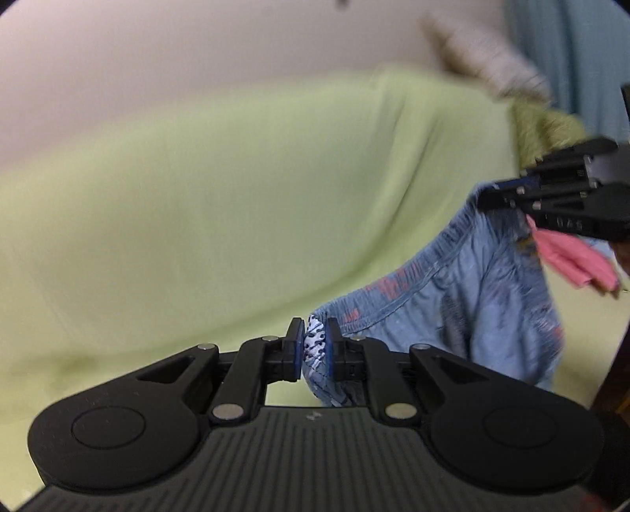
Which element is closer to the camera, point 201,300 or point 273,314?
point 201,300

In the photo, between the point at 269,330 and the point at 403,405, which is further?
the point at 269,330

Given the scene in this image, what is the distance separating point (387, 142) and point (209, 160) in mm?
343

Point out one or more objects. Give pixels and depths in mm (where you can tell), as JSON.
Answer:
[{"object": "beige pillow", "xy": [484, 59], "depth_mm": 672}, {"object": "olive cloth", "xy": [547, 126], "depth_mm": 588}, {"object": "pink garment", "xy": [571, 260], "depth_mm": 582}, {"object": "teal curtain", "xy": [571, 51]}, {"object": "light green cover", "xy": [236, 197], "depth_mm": 471}]

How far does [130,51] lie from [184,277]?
0.53 m

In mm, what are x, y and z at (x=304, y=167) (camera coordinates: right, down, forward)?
(-23, -163, 500)

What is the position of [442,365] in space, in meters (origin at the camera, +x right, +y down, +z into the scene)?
(0.040, 0.033, 0.084)

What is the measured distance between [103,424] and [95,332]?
56.6 cm

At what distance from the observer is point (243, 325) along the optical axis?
1.960 ft

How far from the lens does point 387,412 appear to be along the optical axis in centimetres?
6.1

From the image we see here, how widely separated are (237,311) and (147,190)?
11.59 inches

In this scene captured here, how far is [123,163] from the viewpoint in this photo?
0.37 m

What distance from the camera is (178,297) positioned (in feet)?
1.64

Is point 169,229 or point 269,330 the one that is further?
point 269,330

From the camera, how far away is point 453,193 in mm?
663

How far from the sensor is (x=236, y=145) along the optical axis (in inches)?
17.26

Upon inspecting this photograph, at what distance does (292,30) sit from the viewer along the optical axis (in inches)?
22.51

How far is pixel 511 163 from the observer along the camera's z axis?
70.5 centimetres
